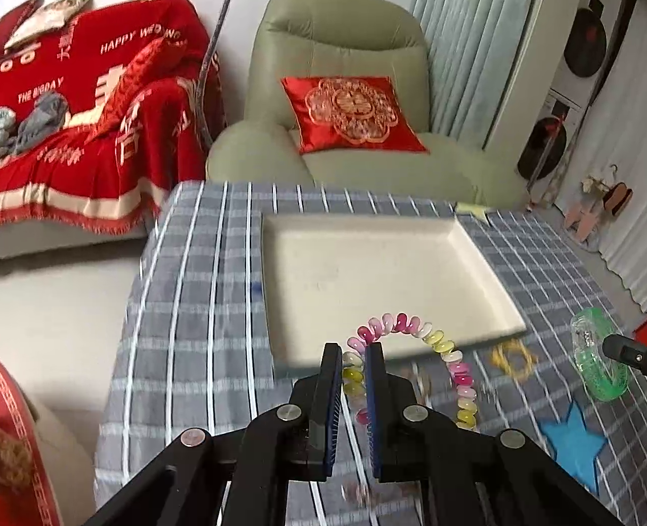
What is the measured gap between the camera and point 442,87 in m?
1.176

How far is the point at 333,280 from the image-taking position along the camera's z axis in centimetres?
35.4

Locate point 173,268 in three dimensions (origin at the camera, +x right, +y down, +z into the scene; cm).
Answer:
(-17.3, 0.6, 33.0)

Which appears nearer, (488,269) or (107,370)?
(488,269)

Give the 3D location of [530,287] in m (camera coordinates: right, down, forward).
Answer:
(0.317, 0.036, 0.404)

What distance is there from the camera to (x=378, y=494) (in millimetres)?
194

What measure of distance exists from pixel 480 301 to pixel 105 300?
1.103 meters

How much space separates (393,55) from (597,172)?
5.913 ft

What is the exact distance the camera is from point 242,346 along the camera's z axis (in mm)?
281

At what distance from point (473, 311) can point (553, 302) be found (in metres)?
0.174

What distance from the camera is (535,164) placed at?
4.591 ft

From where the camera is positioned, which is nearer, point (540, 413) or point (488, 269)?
point (540, 413)

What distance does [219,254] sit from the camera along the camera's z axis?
0.364m

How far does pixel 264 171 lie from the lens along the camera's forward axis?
661 millimetres

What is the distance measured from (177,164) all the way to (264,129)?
0.265 m

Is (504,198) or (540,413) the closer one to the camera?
(540,413)

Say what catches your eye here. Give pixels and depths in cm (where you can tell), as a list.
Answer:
- cream tray (495, 303): 35.8 cm
- bangle (596, 355)
- pastel bead bracelet (421, 329)
- red sofa (56, 152)
- green armchair (351, 92): 93.1 cm

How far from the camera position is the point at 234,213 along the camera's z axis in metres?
0.431
